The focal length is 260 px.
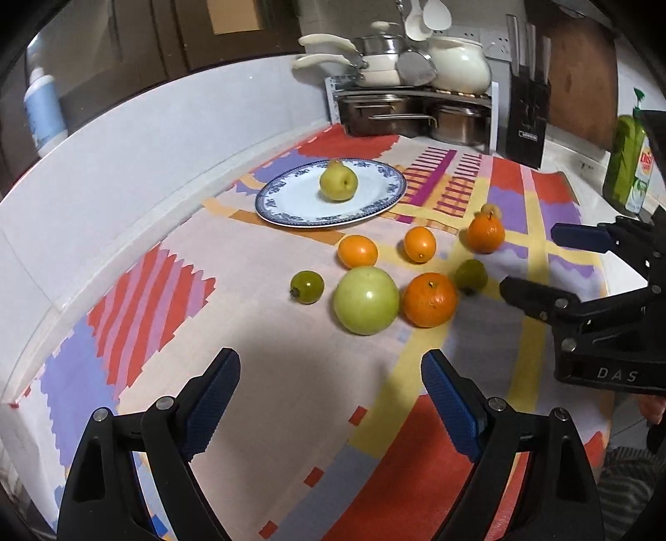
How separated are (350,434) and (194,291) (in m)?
0.221

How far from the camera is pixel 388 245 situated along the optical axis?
260 millimetres

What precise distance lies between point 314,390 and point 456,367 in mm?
102

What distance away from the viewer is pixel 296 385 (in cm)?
17.1

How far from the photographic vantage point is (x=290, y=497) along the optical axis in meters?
0.115

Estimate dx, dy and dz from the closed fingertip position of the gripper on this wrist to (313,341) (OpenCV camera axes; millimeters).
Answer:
(-12, 11, 65)

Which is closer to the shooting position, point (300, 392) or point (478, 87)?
point (300, 392)

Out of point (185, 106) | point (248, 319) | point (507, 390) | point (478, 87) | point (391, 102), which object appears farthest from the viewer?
point (391, 102)

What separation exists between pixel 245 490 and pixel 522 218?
1.314 ft

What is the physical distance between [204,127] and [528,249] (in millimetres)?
508

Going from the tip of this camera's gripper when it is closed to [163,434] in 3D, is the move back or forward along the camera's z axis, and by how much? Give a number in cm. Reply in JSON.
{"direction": "back", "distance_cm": 8.0}

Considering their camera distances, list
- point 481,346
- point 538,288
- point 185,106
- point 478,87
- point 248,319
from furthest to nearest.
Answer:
point 478,87 → point 185,106 → point 248,319 → point 481,346 → point 538,288

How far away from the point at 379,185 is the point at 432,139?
31.9cm

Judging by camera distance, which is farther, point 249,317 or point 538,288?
point 249,317

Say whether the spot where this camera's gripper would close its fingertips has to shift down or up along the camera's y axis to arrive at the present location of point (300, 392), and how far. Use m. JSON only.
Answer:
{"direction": "down", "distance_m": 0.042}

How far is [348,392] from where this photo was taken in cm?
16.2

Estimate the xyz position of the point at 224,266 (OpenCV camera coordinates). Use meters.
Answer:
(-0.123, -0.019, 0.281)

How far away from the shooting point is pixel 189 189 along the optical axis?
0.369 m

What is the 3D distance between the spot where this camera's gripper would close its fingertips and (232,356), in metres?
0.052

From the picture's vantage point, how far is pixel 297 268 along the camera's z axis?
0.255 meters

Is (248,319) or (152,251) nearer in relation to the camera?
(248,319)

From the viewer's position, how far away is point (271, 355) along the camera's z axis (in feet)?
0.627

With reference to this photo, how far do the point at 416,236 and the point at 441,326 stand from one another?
8.6 centimetres

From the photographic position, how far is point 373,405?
15.2cm

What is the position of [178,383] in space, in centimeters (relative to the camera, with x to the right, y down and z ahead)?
(-13.1, 8.7, 18.1)

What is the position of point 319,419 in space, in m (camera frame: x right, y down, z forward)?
(-0.007, 0.090, 0.151)

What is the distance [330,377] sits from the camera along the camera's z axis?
172 millimetres
